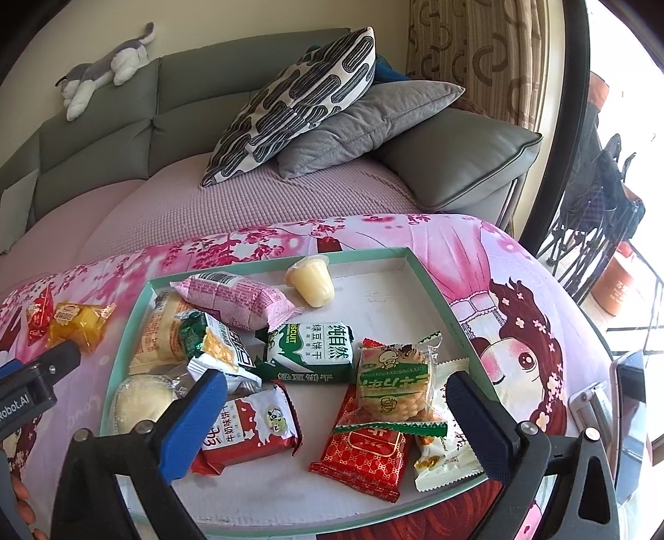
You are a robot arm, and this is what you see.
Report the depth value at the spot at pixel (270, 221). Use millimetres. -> Approximately 380 millimetres.
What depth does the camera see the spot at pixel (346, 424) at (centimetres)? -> Looks like 13.8 centimetres.
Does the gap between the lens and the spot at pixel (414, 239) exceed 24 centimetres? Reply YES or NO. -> YES
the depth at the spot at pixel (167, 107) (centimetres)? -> Maybe 72.4 centimetres.
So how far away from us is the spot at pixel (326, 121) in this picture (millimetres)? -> Approximately 446 millimetres.
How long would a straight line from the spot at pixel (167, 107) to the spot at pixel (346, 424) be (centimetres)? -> Roughly 113.4 centimetres in a straight line.
